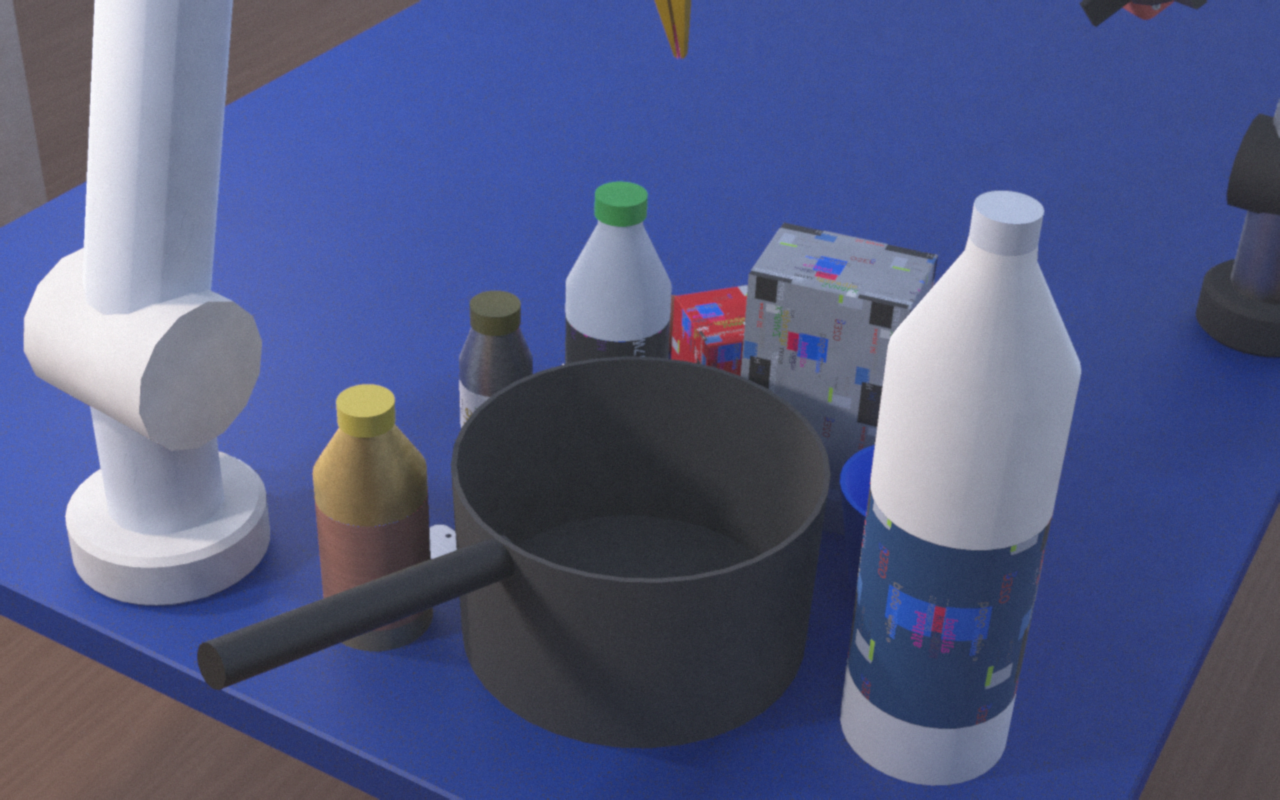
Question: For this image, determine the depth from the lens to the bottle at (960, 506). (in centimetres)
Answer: 82.9

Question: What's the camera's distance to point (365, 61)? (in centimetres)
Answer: 164.0

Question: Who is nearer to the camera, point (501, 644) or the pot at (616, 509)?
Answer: point (501, 644)

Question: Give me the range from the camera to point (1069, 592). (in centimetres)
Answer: 105.9

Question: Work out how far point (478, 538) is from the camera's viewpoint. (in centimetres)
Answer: 91.6

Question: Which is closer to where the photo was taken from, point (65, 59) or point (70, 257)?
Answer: point (70, 257)

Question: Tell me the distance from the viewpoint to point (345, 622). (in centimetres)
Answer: 82.7

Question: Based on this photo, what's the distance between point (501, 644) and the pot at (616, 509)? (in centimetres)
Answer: 17.6

